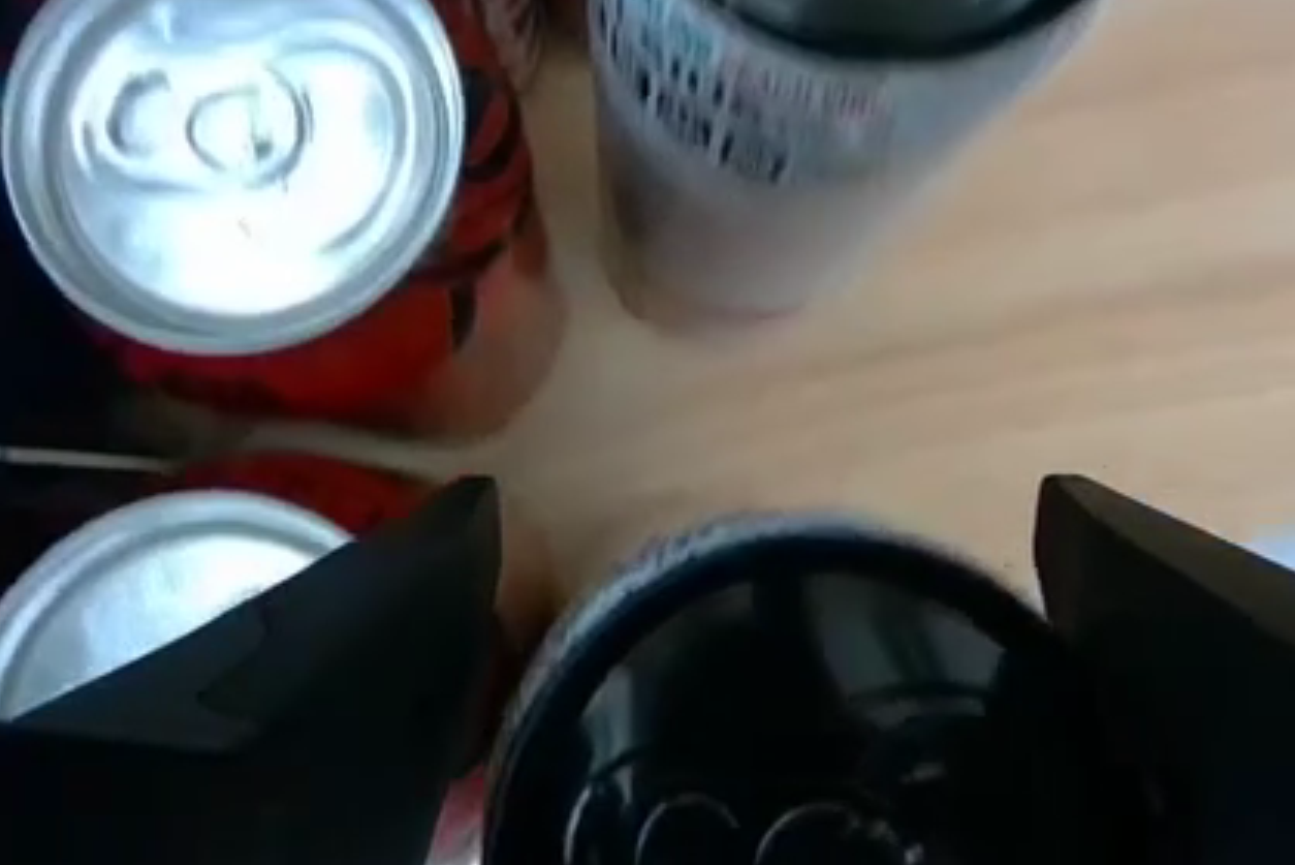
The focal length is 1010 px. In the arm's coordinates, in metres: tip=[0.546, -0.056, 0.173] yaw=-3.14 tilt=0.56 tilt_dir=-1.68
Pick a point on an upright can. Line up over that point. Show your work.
Upright can: at (785, 723)
Where the gripper would land: (758, 515)
Gap right in the image ≈ -0.002 m
Gap up in the image ≈ -0.018 m
Image right, in the arm's axes = (cos(yaw), sin(yaw)) = (cos(-3.14), sin(-3.14)) = (-1.000, -0.002)
Image up, in the arm's axes = (-sin(yaw), cos(yaw)) = (0.002, -1.000)
Move = gap right × image right + gap up × image up = -0.002 × (-1.000, -0.002) + (-0.018) × (0.002, -1.000) = (0.002, 0.018) m
Goal = tip + move = (0.546, -0.056) + (0.002, 0.018) = (0.548, -0.038) m
Distance to move = √(0.002² + 0.018²) = 0.018 m
Lined up before moving (within 0.02 m)? 0.018 < 0.02, so yes
